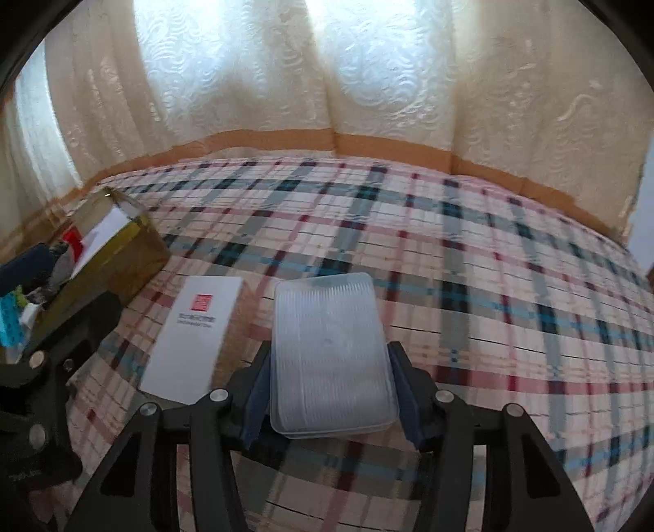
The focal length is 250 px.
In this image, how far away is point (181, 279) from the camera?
0.169 m

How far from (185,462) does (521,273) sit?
26.1cm

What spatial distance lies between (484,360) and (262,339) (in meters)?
0.130

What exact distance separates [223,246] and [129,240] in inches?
3.13

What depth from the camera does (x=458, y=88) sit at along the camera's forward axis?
0.179 meters

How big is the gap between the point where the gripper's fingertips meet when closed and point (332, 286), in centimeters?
3.4

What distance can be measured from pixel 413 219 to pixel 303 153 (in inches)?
7.09

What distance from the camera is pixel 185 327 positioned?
0.113m

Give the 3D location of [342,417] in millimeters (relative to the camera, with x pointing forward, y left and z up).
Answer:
(88, -5, -53)

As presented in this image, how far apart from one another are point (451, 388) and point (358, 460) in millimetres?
60

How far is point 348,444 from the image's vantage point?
9.9cm

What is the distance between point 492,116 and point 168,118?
17.76 inches

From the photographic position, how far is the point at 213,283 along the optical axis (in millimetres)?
131

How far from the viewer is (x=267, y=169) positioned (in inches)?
11.02

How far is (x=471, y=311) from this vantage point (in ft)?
0.466

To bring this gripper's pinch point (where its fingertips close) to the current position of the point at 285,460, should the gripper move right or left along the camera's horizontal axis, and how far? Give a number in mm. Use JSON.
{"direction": "left", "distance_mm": 22}

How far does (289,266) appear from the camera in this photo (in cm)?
17.3

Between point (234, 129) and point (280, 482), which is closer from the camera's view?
point (280, 482)

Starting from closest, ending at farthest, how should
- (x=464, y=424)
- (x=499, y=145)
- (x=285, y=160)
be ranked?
(x=464, y=424) → (x=499, y=145) → (x=285, y=160)

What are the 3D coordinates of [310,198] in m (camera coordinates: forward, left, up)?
(0.228, 0.019, 0.079)

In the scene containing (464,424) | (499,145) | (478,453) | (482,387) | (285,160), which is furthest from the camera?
(285,160)

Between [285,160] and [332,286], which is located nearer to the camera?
[332,286]

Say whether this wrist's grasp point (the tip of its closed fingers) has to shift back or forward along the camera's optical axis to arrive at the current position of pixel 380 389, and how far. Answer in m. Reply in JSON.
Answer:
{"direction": "back", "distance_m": 0.036}

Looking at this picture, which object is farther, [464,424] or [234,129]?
[234,129]

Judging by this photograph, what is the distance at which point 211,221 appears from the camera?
217 mm

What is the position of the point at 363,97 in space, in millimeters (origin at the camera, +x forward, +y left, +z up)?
(223, -37, 205)

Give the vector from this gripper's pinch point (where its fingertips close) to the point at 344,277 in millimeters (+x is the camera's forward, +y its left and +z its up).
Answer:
(1, -6, 39)
